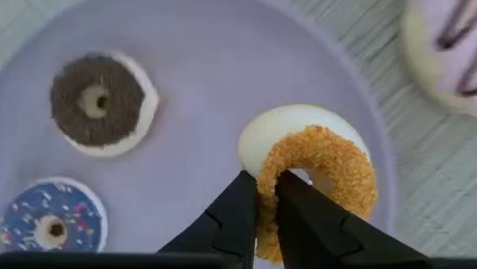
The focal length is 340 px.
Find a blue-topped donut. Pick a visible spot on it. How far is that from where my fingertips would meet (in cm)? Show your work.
Where the fingertips would meet: at (254, 185), depth ≈ 11.0 cm
Blue-topped donut: at (55, 217), depth ≈ 15.4 cm
Forward = object depth - fingertip depth = 15.4 - 11.0 = 4.4 cm
Right of the fingertips ≈ -8.7 cm
Down from the fingertips ≈ 2.3 cm
Distance = √(forward² + right² + down²) = √(4.4² + (-8.7)² + 2.3²) = 10.0 cm
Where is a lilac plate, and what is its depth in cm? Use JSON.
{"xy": [236, 59], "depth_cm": 16.3}
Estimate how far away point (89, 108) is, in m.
0.153
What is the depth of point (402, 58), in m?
0.167
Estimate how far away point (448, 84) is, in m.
0.148
